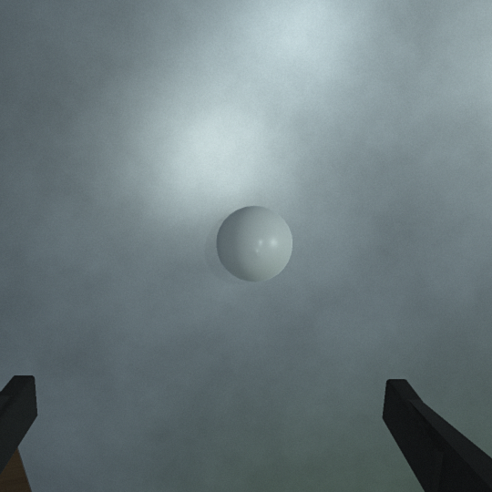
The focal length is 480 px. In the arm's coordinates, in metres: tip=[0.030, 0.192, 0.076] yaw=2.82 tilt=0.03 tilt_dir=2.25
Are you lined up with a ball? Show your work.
Ball: at (254, 243)
Spot straight below the gripper: (208, 249)
Gap right in the picture ≈ 0.024 m
Gap up in the picture ≈ 0.014 m
Picture right, in the arm's axes = (cos(yaw), sin(yaw)) = (cos(2.82), sin(2.82)) = (-0.949, 0.316)
Picture up, in the arm's axes = (-sin(yaw), cos(yaw)) = (-0.316, -0.949)
Move = gap right · picture right + gap up · picture up = 0.024 · (-0.949, 0.316) + 0.014 · (-0.316, -0.949) = (-0.027, -0.006) m
Goal = tip + move = (0.030, 0.192) + (-0.027, -0.006) = (0.003, 0.186) m
Distance to move = √((-0.027)² + (-0.006)²) = 0.028 m
Lined up (within 0.02 m)? 0.028 ≥ 0.02, so no
